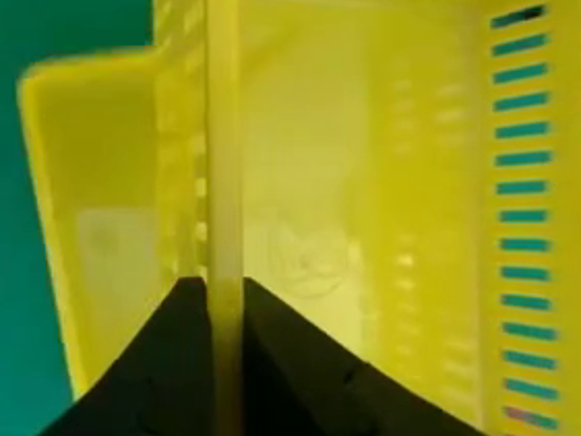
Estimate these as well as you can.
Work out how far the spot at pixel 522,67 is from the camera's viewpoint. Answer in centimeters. 16.7
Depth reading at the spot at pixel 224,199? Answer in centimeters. 8.3
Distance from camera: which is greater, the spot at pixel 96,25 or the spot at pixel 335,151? spot at pixel 96,25
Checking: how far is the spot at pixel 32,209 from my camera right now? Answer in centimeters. 23.5
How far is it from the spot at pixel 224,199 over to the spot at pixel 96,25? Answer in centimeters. 17.2
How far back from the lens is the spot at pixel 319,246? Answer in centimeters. 15.7
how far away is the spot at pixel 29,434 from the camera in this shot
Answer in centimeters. 25.5
